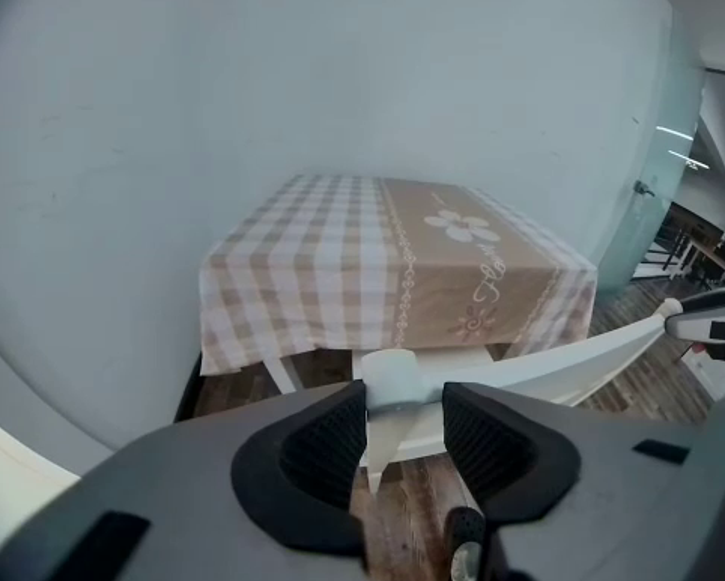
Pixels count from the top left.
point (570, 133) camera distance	67.9 centimeters
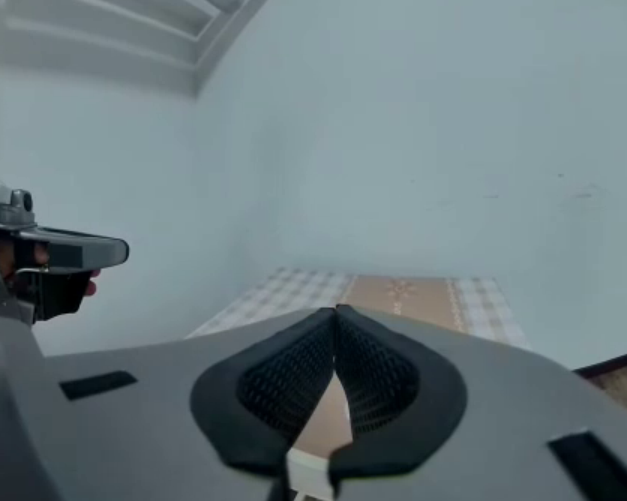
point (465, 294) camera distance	57.9 centimeters
